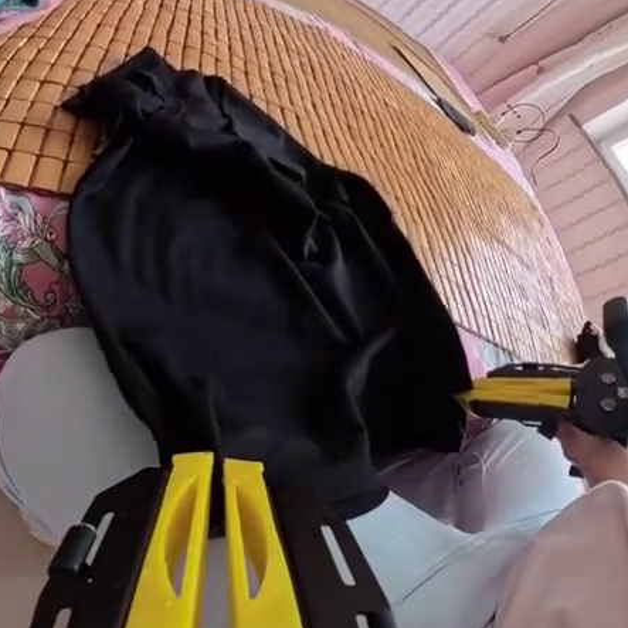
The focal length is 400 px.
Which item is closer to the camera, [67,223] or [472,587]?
[472,587]

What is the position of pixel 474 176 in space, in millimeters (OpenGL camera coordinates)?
(428, 384, -1050)

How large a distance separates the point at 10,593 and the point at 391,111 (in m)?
1.233

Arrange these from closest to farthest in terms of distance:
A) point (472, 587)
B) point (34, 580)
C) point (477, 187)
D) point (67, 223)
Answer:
point (472, 587)
point (67, 223)
point (34, 580)
point (477, 187)

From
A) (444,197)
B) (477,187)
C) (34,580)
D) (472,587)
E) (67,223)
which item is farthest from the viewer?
(477,187)

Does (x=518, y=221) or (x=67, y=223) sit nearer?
(x=67, y=223)

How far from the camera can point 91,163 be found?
301mm

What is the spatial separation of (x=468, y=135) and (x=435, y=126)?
0.307 meters

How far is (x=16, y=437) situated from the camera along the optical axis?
21.4 centimetres

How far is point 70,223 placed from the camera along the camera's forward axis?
26.1 cm

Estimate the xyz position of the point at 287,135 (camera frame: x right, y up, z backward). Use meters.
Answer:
(-0.024, 0.218, -0.480)

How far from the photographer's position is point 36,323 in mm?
256

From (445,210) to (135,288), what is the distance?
632 millimetres

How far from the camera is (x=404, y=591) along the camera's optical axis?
186 millimetres

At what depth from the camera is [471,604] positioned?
0.604 feet

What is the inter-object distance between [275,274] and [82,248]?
0.500ft

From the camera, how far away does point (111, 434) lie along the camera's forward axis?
0.728 ft

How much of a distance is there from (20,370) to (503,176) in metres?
1.505

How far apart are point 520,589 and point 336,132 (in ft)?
2.092

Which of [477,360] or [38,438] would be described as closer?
[38,438]

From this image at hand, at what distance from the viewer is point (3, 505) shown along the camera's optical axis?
1.582 ft

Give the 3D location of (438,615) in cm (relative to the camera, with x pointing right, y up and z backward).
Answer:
(8.0, -15.8, -17.5)

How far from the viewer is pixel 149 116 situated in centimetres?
32.8
